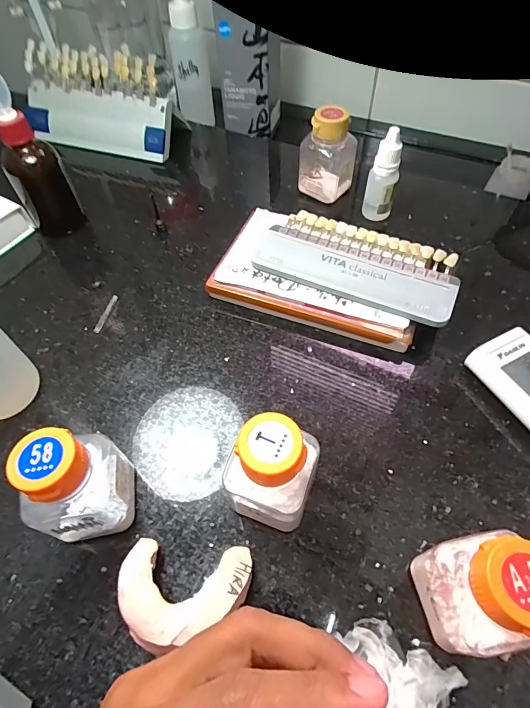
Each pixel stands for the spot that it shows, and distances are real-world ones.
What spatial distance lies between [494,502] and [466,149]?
1.345 feet

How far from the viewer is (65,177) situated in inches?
13.43

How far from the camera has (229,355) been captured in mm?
289

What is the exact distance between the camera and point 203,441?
0.25 meters

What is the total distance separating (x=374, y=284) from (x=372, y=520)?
0.512 ft

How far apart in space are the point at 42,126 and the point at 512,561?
1.827 feet

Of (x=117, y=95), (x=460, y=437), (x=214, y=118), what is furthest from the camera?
(x=214, y=118)

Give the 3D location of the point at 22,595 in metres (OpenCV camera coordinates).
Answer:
(-0.126, 0.125, 0.209)

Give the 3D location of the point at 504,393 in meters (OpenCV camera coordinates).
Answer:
(0.149, 0.025, 0.251)

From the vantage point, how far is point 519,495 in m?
0.23

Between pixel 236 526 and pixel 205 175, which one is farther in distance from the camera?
pixel 205 175

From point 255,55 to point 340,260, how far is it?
0.27 meters

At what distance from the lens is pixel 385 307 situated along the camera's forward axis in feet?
0.91

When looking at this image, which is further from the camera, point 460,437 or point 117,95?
point 117,95

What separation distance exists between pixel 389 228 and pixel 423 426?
195mm

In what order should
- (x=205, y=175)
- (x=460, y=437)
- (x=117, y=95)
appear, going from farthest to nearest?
(x=205, y=175)
(x=117, y=95)
(x=460, y=437)

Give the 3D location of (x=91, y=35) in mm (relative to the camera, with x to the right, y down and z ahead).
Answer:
(-203, -371, 471)

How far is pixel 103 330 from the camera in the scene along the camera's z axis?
0.997 feet

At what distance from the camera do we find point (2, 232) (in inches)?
14.03

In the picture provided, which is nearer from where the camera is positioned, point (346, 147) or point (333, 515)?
point (333, 515)

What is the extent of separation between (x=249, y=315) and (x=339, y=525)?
160 millimetres

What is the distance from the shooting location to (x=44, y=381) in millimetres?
277

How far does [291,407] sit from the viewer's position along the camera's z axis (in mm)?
264
